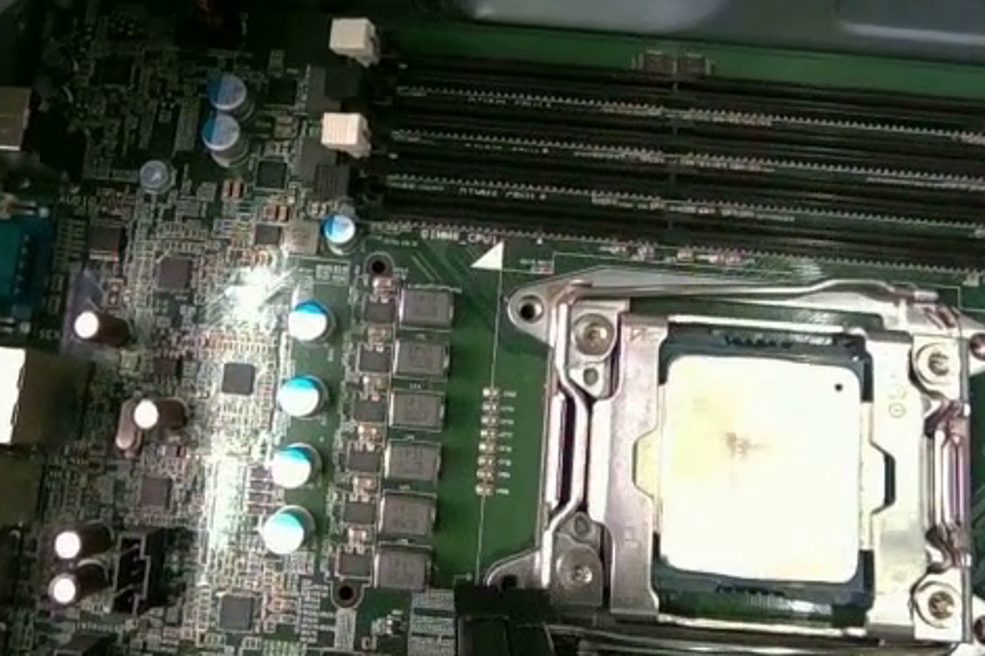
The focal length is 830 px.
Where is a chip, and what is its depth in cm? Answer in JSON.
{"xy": [421, 410], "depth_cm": 16.4}
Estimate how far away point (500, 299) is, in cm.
17.4
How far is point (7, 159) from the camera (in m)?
0.160
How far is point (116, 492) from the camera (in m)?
0.168
